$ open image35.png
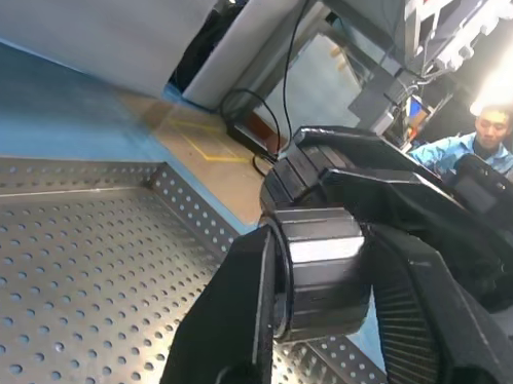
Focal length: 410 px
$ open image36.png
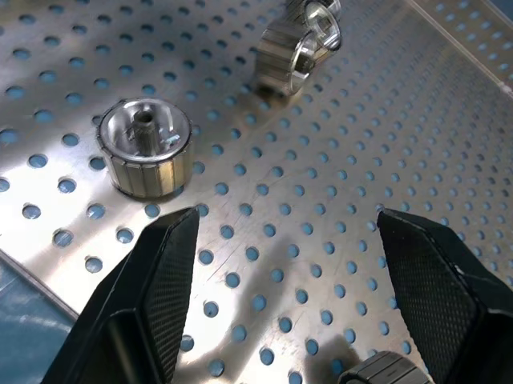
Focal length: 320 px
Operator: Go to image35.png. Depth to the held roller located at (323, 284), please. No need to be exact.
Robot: 4in or so.
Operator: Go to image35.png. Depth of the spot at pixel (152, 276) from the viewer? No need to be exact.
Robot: It's roughly 14in from the lens.
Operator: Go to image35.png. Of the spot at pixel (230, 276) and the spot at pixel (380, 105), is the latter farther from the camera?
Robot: Yes.
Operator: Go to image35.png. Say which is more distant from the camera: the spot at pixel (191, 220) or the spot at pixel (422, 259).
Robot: The spot at pixel (191, 220) is the more distant one.
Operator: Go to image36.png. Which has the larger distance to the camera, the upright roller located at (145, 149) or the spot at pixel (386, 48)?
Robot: The spot at pixel (386, 48) lies farther out.
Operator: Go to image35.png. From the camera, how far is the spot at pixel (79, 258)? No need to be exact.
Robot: I'd estimate 13in.
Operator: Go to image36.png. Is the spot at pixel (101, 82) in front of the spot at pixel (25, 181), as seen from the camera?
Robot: No.
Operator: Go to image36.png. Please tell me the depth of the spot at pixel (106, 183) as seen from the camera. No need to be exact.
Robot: That's 5in.
